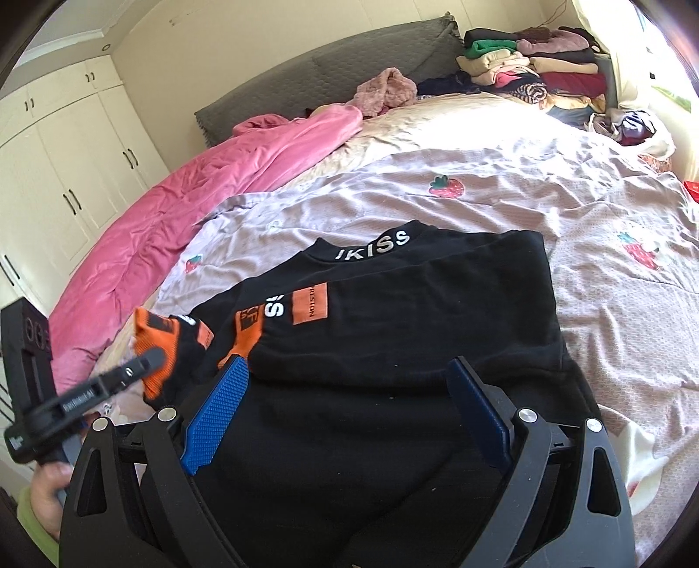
- At which pixel can you see a lilac strawberry sheet, and how far away, in inches?
- 524,210, 11 in
- Report the depth value at the point at 267,126. Report lengths in inches. Round it. Tell me briefly.
- I'd estimate 48 in.
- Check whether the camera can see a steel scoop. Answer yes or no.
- no
- Point to a black sweater.
- 437,306
- Determine whether the grey headboard cushion near 332,74 is located at a distance greater than 96 in from the camera. Answer yes or no.
- no
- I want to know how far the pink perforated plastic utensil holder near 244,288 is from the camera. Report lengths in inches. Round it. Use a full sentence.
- I can't answer that: there isn't a pink perforated plastic utensil holder in the photo.
